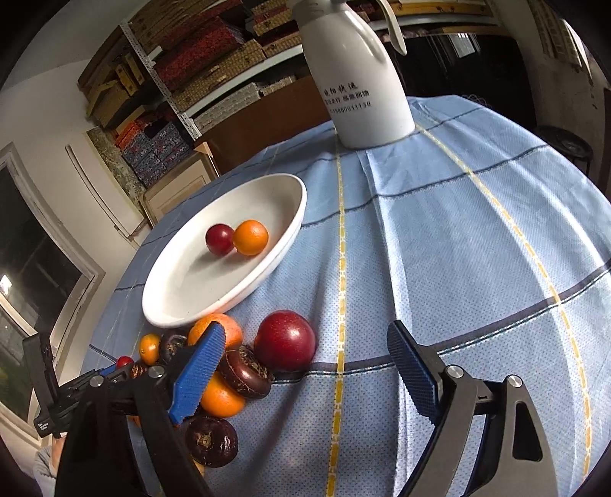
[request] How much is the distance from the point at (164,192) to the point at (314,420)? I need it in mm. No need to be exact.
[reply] 1498 mm.
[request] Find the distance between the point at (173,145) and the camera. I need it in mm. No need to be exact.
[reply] 1149 mm.
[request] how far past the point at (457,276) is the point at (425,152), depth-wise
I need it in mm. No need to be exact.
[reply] 125 mm.
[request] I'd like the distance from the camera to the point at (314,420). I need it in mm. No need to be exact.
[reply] 117 mm.
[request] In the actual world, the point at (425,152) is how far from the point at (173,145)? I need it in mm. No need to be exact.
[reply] 1434 mm.
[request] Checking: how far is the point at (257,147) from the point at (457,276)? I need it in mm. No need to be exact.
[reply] 1187 mm.
